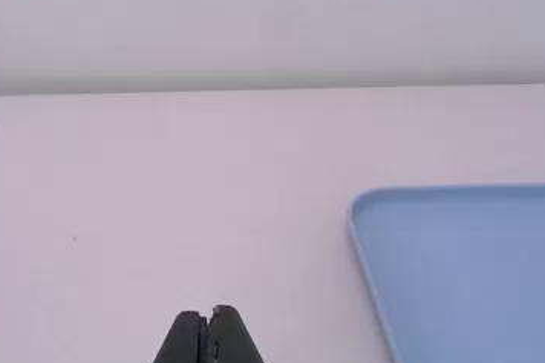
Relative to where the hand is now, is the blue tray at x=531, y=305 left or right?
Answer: right
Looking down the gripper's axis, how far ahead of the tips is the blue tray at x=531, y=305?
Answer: 19.4 centimetres
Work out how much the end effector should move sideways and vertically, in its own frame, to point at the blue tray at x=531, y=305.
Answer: right by 18.9 centimetres; down by 17.3 centimetres
